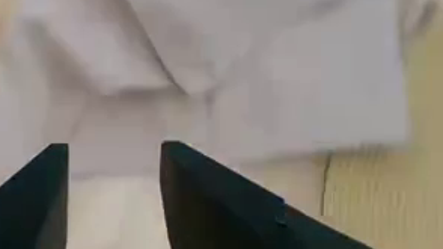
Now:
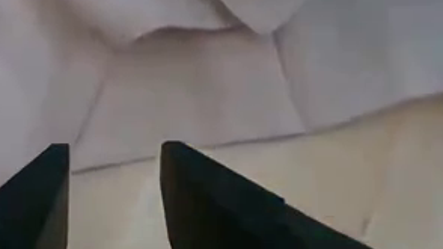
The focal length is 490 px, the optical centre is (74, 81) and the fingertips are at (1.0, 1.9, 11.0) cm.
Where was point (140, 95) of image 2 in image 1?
[106, 132]
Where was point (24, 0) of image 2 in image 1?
[33, 52]
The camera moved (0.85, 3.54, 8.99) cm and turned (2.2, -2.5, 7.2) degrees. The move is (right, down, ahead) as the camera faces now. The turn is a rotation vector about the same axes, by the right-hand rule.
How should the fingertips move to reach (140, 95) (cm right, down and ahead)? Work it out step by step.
In image 1: (106, 132)
Lens distortion: small
Without the rotation = (106, 132) rotated by (-2.2, 2.5, -7.2) degrees = (135, 145)
Parallax in y = 145 − 95 = 50 px
Pixels from centre = 145 − 81 = 64 px
Depth = (focal length × move down − pixels from centre × move ahead) / parallax = (490 × 3.54 − 64 × 8.99) / 50 = (1734.6 − 575.36) / 50 = 1159.24 / 50 = 23.2 cm
Right of the camera = (x − centre x) × depth / focal length = (140 − 74) × 23.2 / 490 = 3.1 cm
Down from the camera = (y − centre y) × depth / focal length = (95 − 81) × 23.2 / 490 = 0.7 cm
From the fingertips = (right, down, depth) − fingertips = (3.1, 0.7, 23.2) − (1.0, 1.9, 11.0) = (2.1, -1.2, 12.2) cm
Between the fingers? no
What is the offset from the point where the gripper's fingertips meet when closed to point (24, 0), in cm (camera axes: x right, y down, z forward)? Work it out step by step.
In image 1: (33, 52)
Lens distortion: small
Without the rotation = (33, 52) rotated by (-2.2, 2.5, -7.2) degrees = (52, 75)
Parallax in y = 75 − 0 = 75 px
Pixels from centre = 75 − 81 = -6 px
Depth = (focal length × move down − pixels from centre × move ahead) / parallax = (490 × 3.54 − (-6) × 8.99) / 75 = (1734.6 − (-53.94)) / 75 = 1788.54 / 75 = 23.8 cm
Right of the camera = (x − centre x) × depth / focal length = (24 − 74) × 23.8 / 490 = -2.4 cm
Down from the camera = (y − centre y) × depth / focal length = (0 − 81) × 23.8 / 490 = -3.9 cm
From the fingertips = (right, down, depth) − fingertips = (-2.4, -3.9, 23.8) − (1.0, 1.9, 11.0) = (-3.4, -5.8, 12.8) cm
Between the fingers? no
